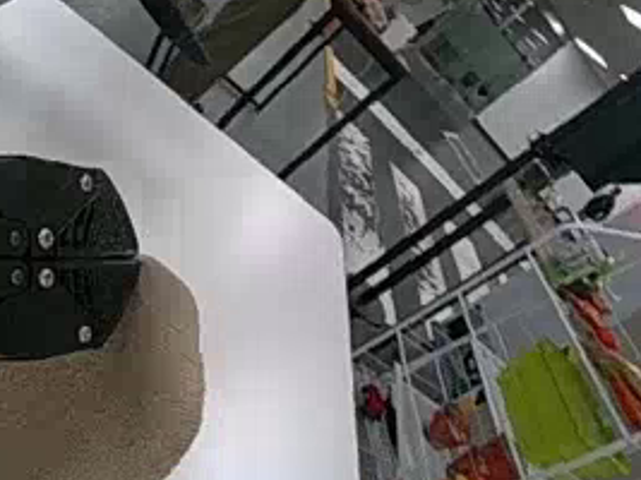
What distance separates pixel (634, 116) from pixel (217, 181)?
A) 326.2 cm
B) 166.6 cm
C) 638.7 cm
B)
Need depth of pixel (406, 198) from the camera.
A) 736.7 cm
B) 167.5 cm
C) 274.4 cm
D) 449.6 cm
D)
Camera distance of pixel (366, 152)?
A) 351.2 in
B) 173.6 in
B)
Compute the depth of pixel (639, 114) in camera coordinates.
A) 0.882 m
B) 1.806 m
B)
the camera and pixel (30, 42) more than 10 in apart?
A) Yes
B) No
A)
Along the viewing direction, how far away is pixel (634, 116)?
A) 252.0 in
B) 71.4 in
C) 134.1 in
B)
